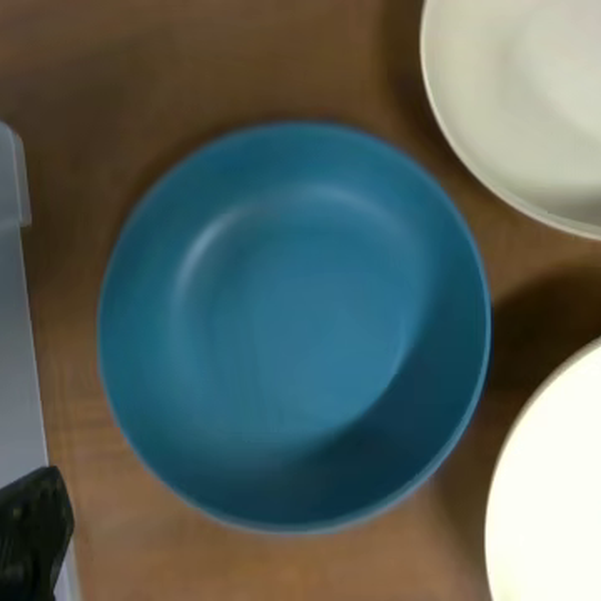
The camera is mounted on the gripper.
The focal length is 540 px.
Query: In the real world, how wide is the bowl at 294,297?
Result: 20.0 centimeters
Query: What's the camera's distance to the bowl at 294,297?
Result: 31.5 centimeters
